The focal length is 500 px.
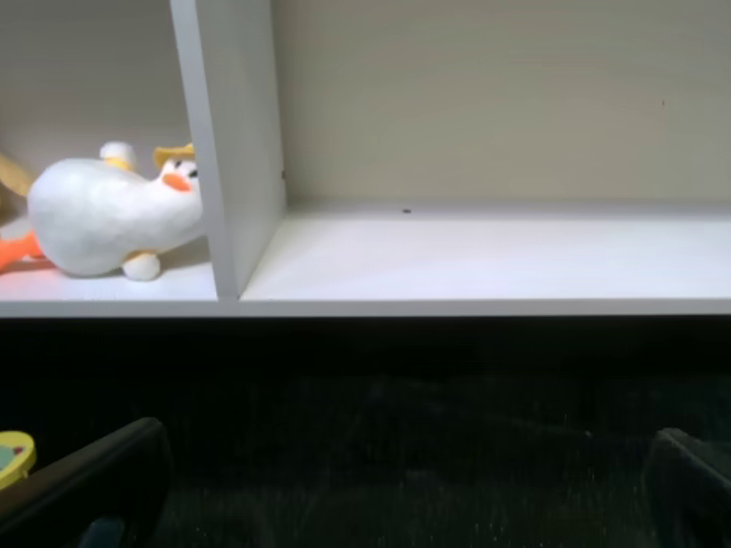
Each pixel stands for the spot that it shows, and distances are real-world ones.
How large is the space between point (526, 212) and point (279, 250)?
220mm

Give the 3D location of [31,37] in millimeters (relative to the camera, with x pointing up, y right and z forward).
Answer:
(187, -262, 417)

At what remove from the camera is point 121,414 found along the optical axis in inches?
14.53

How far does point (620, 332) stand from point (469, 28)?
298 mm

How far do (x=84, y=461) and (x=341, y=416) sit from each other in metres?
0.287

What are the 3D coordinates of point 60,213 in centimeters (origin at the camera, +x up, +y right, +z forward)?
(3.7, -19.0, 32.8)

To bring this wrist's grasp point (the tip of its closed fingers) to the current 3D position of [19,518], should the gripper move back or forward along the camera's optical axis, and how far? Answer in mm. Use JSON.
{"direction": "back", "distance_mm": 32}

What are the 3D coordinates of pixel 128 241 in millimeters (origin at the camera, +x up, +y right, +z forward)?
(21, -148, 328)

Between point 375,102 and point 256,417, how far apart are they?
276 mm

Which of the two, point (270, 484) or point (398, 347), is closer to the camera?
point (270, 484)

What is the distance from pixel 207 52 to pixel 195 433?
240mm

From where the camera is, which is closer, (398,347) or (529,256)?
(529,256)

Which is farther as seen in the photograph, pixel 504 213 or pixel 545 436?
pixel 504 213

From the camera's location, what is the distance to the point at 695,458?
7.8cm

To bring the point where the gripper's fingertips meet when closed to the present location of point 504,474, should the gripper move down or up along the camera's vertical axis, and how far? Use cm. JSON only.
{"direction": "down", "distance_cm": 9.3}

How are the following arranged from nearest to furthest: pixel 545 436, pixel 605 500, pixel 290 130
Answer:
1. pixel 605 500
2. pixel 545 436
3. pixel 290 130

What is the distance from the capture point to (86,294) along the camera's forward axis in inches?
12.75

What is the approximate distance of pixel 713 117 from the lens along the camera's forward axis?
423 millimetres

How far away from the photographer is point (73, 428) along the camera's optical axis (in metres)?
0.358

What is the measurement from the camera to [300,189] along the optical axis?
47.5cm

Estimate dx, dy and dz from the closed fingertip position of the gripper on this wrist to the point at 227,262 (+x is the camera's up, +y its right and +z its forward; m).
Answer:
(0.038, -0.088, 0.196)

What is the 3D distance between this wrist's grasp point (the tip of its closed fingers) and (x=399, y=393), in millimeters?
285

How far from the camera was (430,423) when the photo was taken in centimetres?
34.6

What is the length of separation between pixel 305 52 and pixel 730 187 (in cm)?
41.3

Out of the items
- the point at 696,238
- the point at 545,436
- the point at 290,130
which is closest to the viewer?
the point at 545,436

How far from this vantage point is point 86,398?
387mm

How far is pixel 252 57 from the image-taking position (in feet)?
1.158
